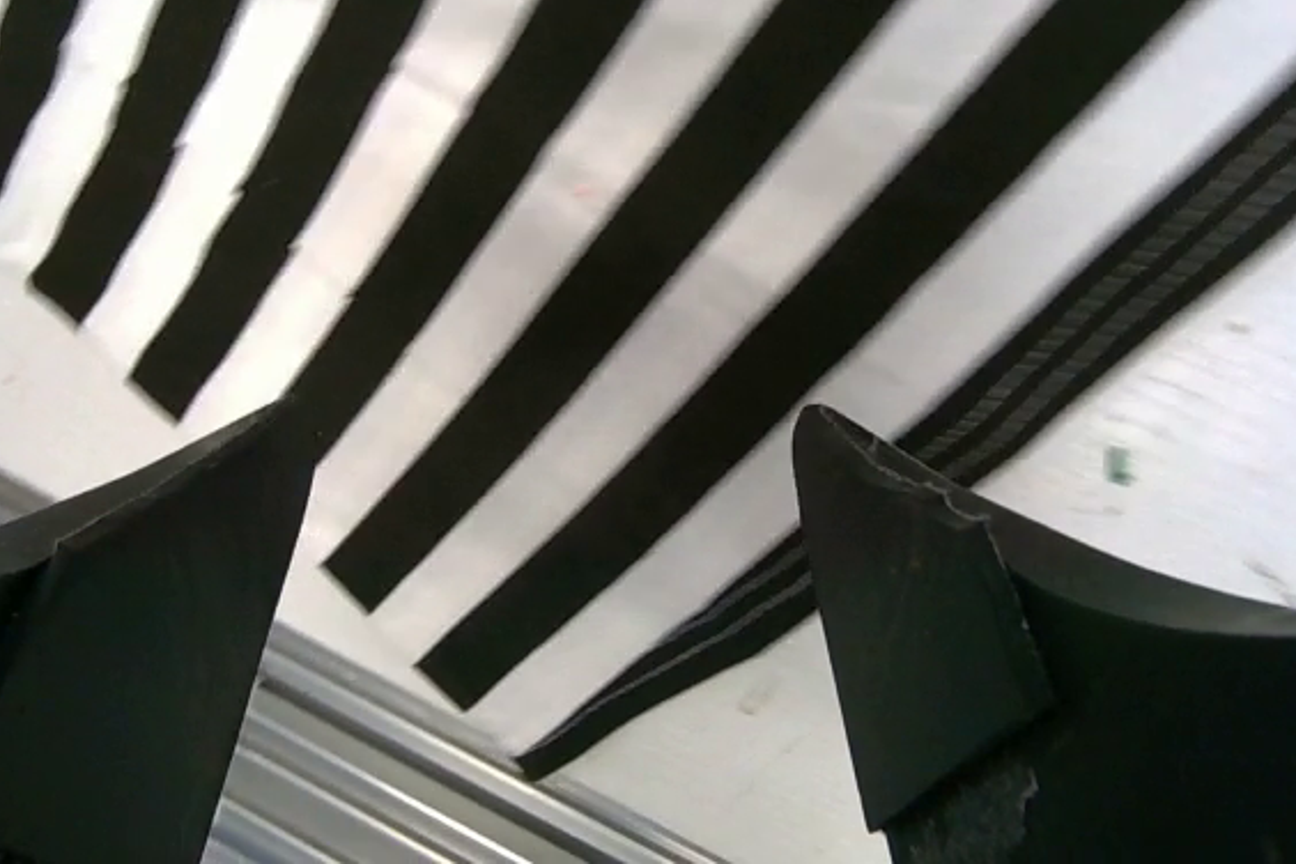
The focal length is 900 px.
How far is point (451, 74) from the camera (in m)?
0.20
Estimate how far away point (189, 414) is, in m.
0.26
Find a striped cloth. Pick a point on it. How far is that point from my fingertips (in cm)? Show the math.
Where the fingertips would meet: at (550, 426), depth ≈ 14.9 cm
Striped cloth: at (550, 118), depth ≈ 19.3 cm
Forward = object depth - fingertip depth = 19.3 - 14.9 = 4.4 cm
Right of the fingertips ≈ -0.2 cm
Down from the fingertips ≈ -6.1 cm
Distance = √(forward² + right² + down²) = √(4.4² + (-0.2)² + (-6.1)²) = 7.5 cm
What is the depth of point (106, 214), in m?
0.24
